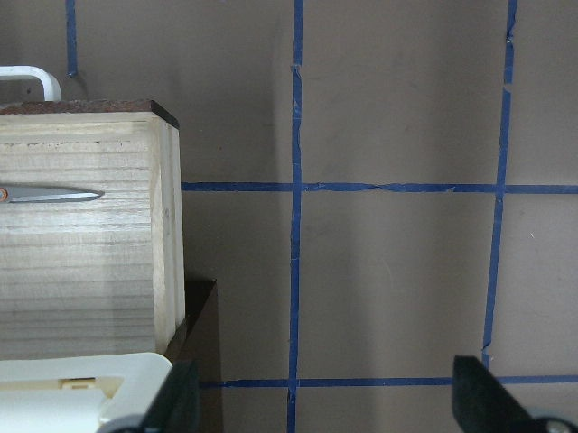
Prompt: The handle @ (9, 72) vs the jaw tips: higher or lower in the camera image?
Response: Higher.

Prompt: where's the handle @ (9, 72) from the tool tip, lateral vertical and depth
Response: Left: 23.3 cm; up: 15.6 cm; forward: 18.1 cm.

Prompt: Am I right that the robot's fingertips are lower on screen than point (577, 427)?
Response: No.

